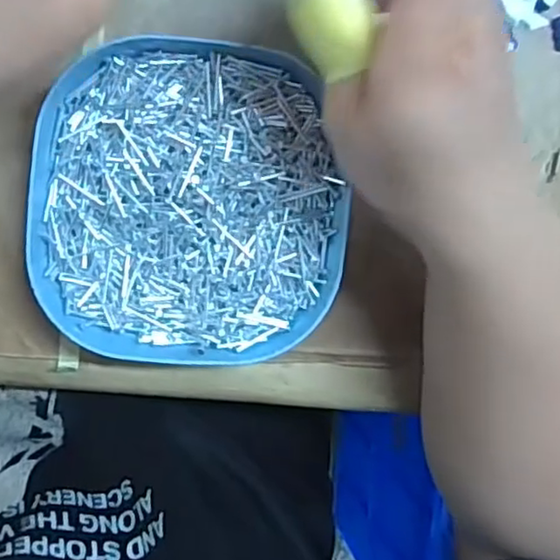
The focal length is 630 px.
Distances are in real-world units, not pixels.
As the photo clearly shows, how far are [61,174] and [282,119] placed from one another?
10.4 cm

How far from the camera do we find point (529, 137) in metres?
0.34

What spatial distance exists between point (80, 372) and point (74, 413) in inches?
1.71

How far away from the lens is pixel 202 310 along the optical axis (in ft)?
0.97

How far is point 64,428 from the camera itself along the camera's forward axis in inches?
13.32

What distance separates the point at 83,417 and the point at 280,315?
0.13m

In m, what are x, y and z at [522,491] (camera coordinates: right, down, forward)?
(0.107, 0.094, 0.322)

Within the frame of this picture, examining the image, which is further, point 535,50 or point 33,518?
point 535,50

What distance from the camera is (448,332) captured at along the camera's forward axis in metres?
0.30

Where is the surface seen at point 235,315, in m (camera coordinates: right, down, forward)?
(-0.022, 0.016, 0.297)

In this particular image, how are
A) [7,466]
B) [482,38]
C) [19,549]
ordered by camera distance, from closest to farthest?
1. [482,38]
2. [19,549]
3. [7,466]

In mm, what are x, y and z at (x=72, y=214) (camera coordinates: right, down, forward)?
(-95, -30, 277)

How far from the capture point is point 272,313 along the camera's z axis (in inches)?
11.98

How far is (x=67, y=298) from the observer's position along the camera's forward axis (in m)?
0.28

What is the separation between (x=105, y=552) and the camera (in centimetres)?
28.4

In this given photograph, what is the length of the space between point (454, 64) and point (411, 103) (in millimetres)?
18

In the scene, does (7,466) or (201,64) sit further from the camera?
(7,466)

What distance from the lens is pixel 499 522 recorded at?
1.113 ft

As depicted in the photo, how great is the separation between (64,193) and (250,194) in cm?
8.5

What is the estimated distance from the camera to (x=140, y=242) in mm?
287

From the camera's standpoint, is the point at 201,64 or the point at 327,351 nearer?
the point at 201,64

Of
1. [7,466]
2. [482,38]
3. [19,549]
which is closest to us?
[482,38]

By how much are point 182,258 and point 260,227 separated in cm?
3.9
